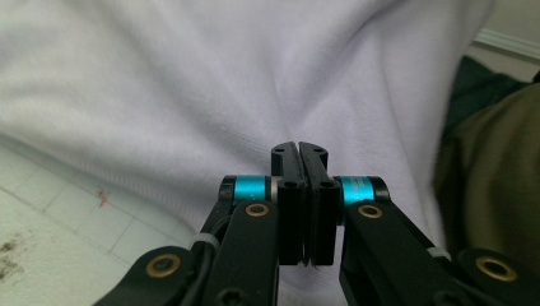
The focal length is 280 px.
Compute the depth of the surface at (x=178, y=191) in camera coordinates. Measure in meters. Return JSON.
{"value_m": 0.13}

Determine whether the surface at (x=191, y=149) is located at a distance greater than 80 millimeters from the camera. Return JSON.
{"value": true}

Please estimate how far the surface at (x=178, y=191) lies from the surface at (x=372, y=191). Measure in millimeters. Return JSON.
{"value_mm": 91}

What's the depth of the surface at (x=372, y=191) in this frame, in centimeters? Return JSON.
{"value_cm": 8}

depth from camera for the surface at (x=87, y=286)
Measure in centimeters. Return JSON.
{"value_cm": 13}

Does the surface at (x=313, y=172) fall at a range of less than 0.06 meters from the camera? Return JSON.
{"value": false}

